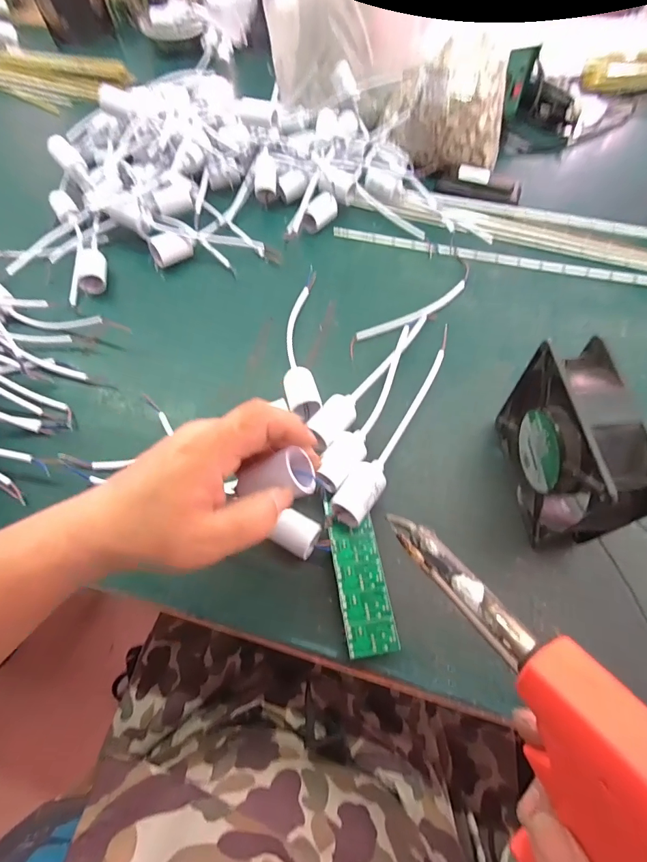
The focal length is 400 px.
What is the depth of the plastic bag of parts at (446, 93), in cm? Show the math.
Edge pixels: (456, 32), (455, 167)
True size ≈ 17.1 cm
Size in pixels = √((456 − 455)² + (167 − 32)²) = 135 px
Distance from the camera = focal length × true size ÷ size in pixels = 400 × 17.1 ÷ 135 = 50.7 cm
